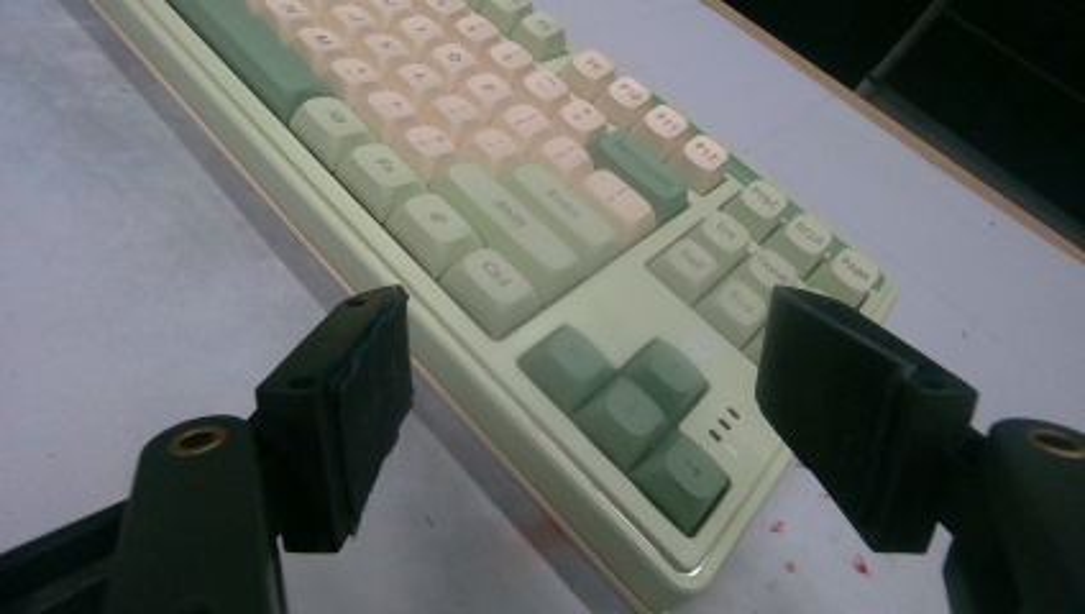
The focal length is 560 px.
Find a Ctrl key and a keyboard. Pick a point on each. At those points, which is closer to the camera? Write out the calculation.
Ctrl key: pixel (484, 285), depth ~ 14.3 cm
Keyboard: pixel (492, 177), depth ~ 17.3 cm
Compare the depths: 14.3 < 17.3
Answer: Ctrl key
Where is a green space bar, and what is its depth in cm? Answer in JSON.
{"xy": [280, 80], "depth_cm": 16.6}
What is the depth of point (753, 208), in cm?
19.1
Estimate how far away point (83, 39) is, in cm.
19.0
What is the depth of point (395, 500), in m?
0.13
